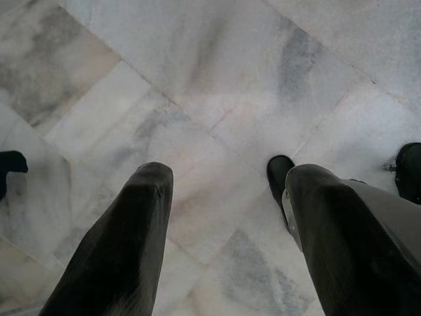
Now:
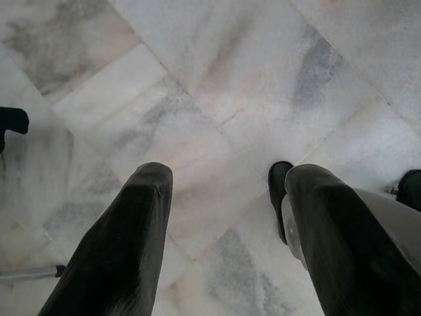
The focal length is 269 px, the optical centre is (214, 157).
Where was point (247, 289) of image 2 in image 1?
[263, 286]
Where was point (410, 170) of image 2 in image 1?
[405, 144]
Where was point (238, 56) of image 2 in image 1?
[218, 58]
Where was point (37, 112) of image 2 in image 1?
[30, 145]
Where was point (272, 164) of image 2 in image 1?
[269, 160]
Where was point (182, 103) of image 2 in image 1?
[170, 113]
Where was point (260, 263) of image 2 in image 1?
[272, 258]
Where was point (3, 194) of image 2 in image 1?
[10, 230]
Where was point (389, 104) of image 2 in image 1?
[374, 82]
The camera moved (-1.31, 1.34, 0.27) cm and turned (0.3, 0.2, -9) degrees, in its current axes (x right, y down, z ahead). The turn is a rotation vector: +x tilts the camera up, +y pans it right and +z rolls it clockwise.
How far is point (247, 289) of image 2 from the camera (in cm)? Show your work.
In image 1: (263, 286)
Lens distortion: small
Without the rotation = (263, 286) rotated by (-0.3, -0.2, 9) degrees = (241, 294)
Disparity in x = 241 - 247 = -6 px, too small to triangulate
Estimated depth ~ 64.0 cm
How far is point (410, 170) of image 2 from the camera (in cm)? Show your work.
In image 1: (405, 144)
Lens distortion: small
Without the rotation = (405, 144) rotated by (-0.3, -0.2, 9) degrees = (403, 175)
Disparity in x = 403 - 410 = -7 px, too small to triangulate
Estimated depth ~ 58.6 cm
